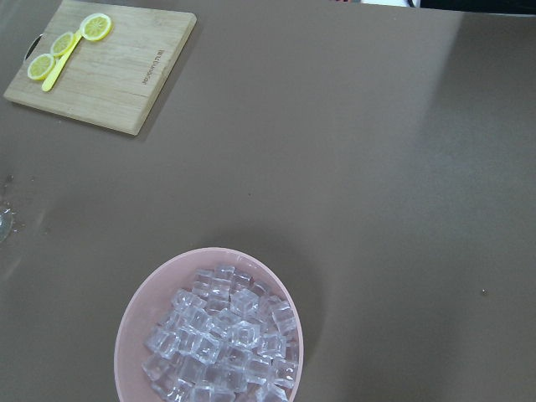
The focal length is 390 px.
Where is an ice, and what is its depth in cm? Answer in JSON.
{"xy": [244, 301], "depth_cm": 41.7}
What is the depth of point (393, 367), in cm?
41.2
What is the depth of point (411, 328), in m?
0.421
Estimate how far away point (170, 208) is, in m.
0.563
